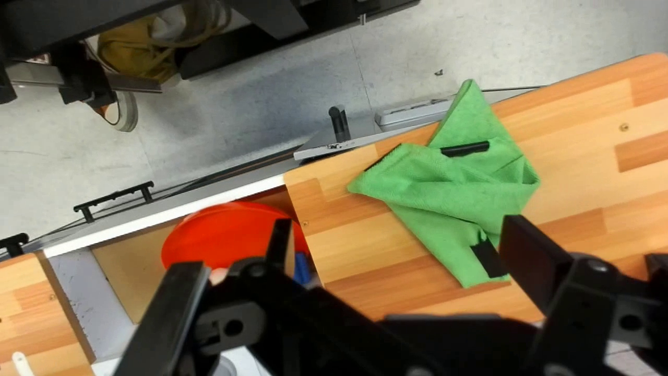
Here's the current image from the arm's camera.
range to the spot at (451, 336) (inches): 3.5
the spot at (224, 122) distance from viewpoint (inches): 39.4
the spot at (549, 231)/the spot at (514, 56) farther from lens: spot at (514, 56)
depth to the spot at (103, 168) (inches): 41.4
